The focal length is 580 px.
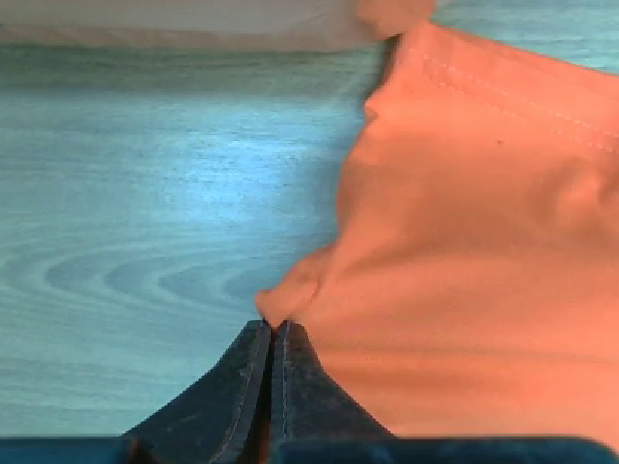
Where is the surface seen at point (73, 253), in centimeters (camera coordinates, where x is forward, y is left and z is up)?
(24.2, 9.9, -0.9)

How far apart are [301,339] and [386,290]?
3.73 inches

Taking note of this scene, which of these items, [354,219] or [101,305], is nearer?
[354,219]

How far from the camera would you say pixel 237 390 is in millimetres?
95

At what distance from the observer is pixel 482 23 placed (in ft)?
0.740

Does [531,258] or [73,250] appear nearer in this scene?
[531,258]

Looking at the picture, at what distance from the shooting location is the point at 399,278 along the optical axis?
0.217 metres

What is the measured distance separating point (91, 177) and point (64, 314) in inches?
2.34

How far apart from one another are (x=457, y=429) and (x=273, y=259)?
102mm

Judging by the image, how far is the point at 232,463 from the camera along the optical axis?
0.217 feet

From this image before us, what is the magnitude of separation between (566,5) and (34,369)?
260mm

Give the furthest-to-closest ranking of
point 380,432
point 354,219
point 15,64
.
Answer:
point 15,64 → point 354,219 → point 380,432

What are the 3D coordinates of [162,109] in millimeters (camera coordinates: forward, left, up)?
(235, 59, 49)

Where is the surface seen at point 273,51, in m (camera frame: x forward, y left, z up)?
(0.229, 0.014, 0.070)

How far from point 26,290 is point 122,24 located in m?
0.131

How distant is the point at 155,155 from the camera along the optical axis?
237 millimetres

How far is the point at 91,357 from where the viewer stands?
244 millimetres

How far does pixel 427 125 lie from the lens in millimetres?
224

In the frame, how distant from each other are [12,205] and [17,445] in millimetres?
236

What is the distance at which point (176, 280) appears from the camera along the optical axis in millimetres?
240

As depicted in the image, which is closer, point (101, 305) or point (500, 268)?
point (500, 268)

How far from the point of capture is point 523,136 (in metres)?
0.224

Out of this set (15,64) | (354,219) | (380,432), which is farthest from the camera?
(15,64)
